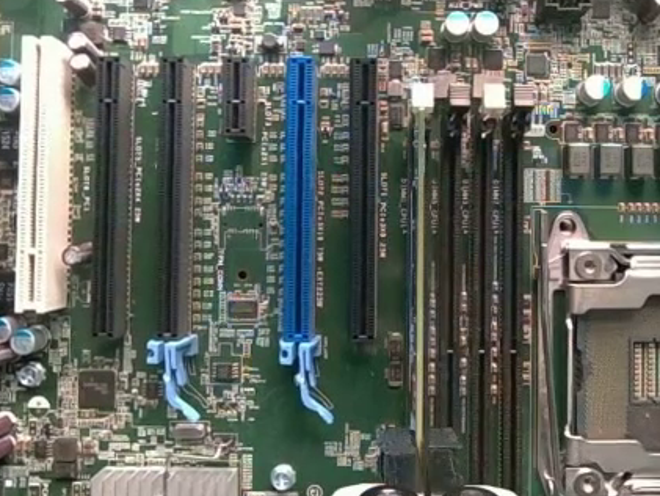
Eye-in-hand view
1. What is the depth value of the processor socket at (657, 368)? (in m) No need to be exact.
0.20
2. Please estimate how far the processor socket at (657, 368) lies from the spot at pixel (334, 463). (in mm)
111
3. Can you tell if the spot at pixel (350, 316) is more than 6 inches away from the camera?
yes
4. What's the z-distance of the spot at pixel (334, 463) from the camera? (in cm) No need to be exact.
21
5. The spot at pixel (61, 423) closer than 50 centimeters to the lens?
yes
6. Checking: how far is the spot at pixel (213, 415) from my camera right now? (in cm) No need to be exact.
21
